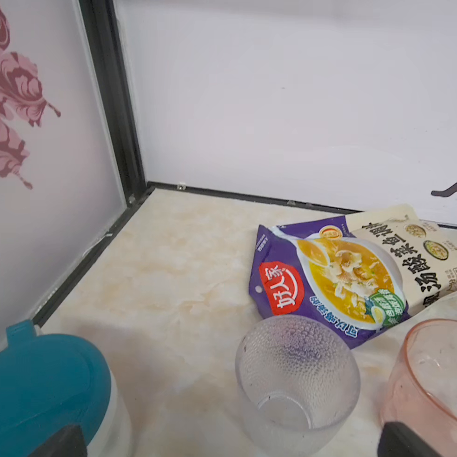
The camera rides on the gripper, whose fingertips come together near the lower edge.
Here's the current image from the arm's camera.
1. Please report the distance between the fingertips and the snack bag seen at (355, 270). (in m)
0.285 m
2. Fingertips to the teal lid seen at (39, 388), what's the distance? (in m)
0.132 m
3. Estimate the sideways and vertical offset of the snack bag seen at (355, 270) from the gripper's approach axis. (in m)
0.141 m right; 0.069 m down
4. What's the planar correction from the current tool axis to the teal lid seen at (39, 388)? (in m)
0.104 m left; 0.047 m down
